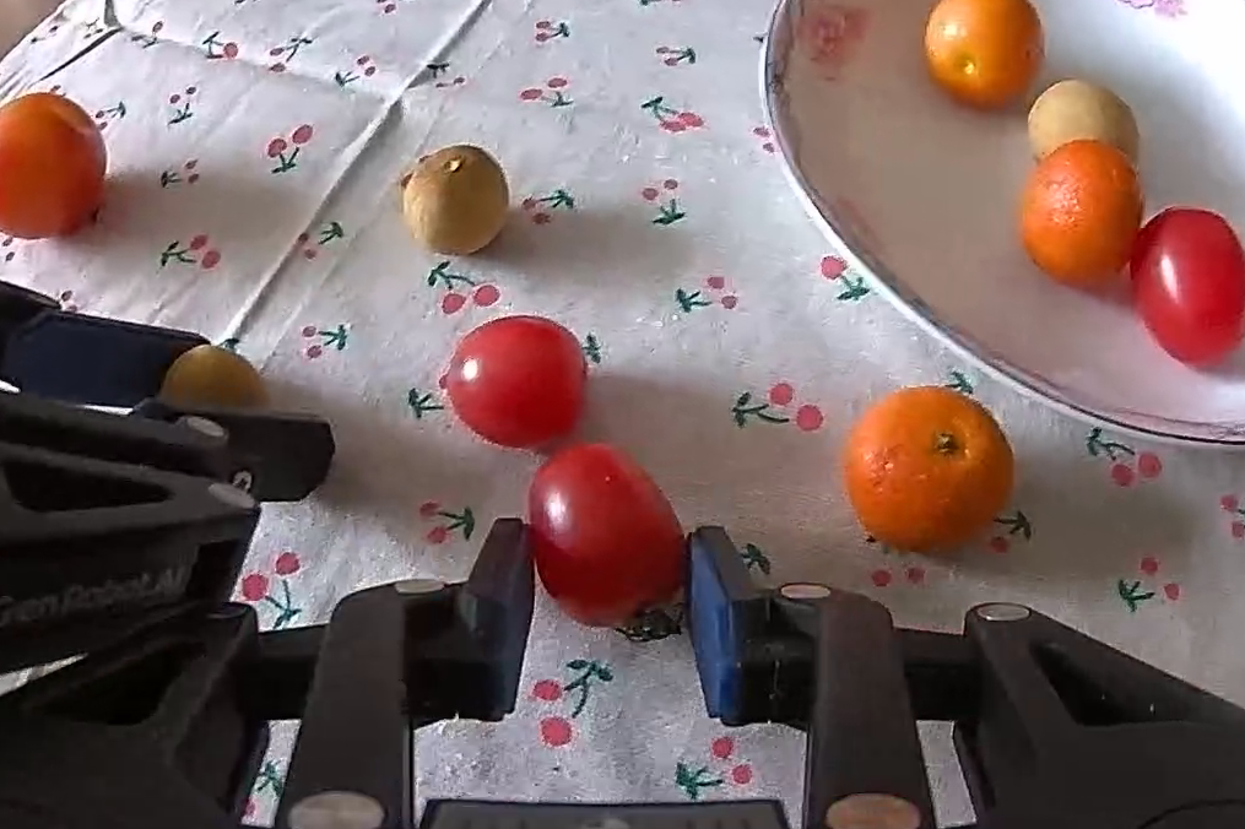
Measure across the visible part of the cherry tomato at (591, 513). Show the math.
Actual size ≈ 2.9 cm
Edge pixels: (561, 449), (640, 614)
Apparent size = √((640 − 561)² + (614 − 449)²) = 183 px
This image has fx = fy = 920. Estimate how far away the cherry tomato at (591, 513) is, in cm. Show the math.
Distance = focal length × actual size ÷ apparent size = 920 × 2.9 ÷ 183 = 14.6 cm
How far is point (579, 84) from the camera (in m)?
0.255
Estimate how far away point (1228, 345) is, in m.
0.165
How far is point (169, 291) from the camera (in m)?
0.224
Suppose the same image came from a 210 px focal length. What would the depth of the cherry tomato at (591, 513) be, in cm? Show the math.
Distance = focal length × actual size ÷ apparent size = 210 × 2.9 ÷ 183 = 3.3 cm
